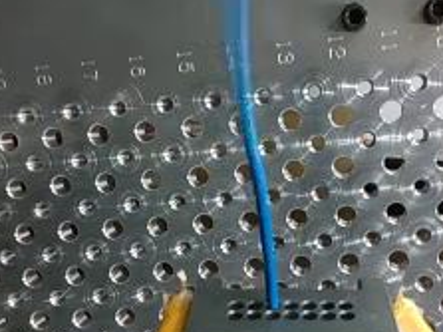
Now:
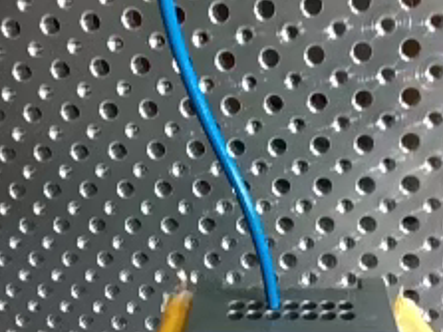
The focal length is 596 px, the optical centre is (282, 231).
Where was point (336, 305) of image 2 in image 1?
on the gripper
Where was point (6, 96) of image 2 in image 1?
out of view
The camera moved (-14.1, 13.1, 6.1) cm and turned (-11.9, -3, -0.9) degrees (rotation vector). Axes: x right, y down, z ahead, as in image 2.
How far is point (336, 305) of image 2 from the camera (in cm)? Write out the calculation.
Match in image 1: it moves with the camera, so can't triangulate
Depth by eye ≈ 12.8 cm
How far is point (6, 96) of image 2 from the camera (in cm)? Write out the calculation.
Match in image 1: out of view, so can't triangulate
Depth by eye ≈ 29.3 cm
